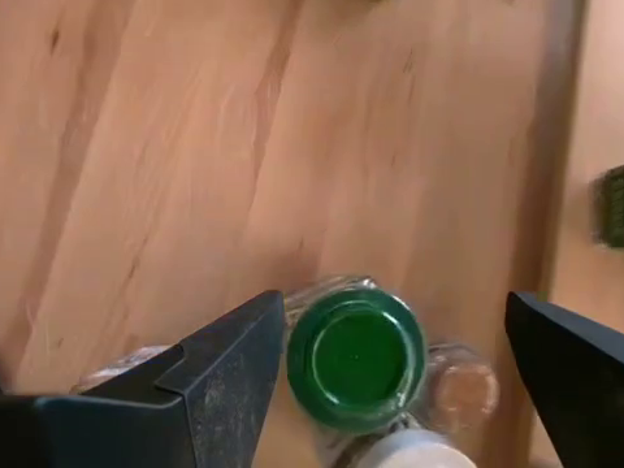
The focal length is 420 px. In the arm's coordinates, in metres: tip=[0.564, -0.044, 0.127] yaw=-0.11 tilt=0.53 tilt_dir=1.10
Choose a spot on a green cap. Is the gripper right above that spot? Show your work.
Green cap: pixel (356, 339)
Spot straight below the gripper: (376, 303)
Gap right in the image ≈ -0.006 m
Gap up in the image ≈ -0.011 m
Image right, in the arm's axes = (cos(yaw), sin(yaw)) = (cos(-0.11), sin(-0.11)) = (0.994, -0.110)
Image up, in the arm's axes = (-sin(yaw), cos(yaw)) = (0.110, 0.994)
Move = gap right × image right + gap up × image up = -0.006 × (0.994, -0.110) + (-0.011) × (0.110, 0.994) = (-0.007, -0.010) m
New position = tip + move = (0.564, -0.044) + (-0.007, -0.010) = (0.557, -0.054) m
Distance to move = √((-0.007)² + (-0.010)²) = 0.012 m
Lined up (within 0.02 m)? 0.012 < 0.02, so yes
